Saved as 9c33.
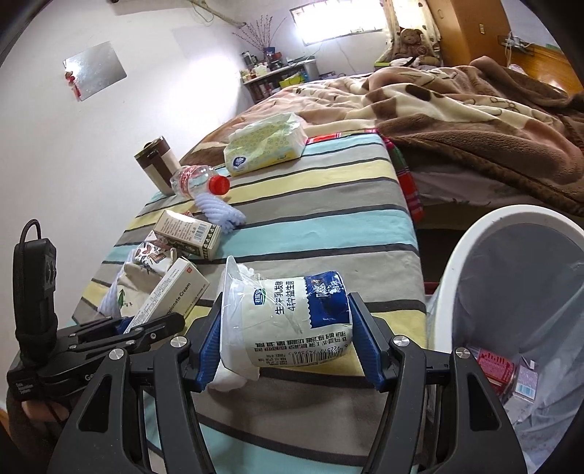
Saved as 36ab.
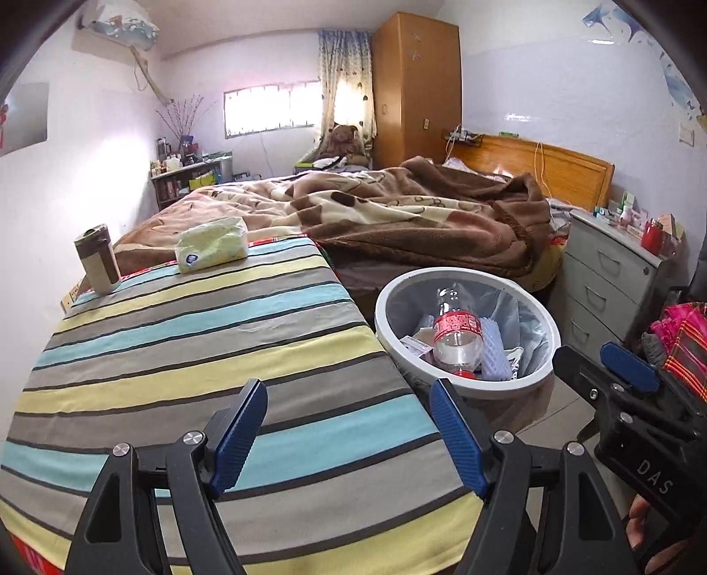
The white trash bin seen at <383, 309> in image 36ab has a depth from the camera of 0.315 metres.
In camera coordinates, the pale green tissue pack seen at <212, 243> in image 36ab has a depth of 0.439 metres.
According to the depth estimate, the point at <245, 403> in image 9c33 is 0.119 metres from the camera.
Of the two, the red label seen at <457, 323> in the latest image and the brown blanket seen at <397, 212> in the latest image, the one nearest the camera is the red label.
